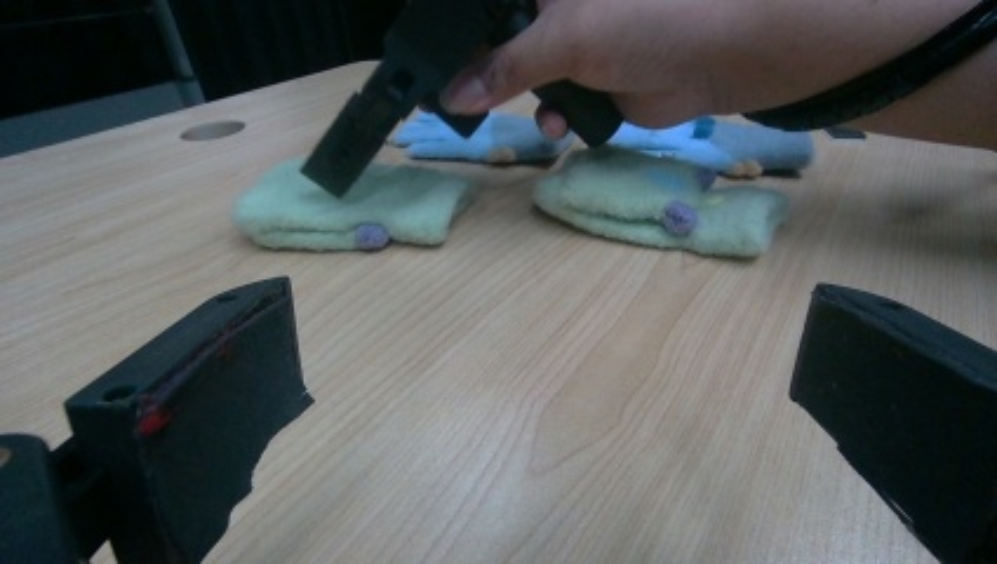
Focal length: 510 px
Q: Compute the real length of the green mitten at (631, 196).
A: ~109 mm
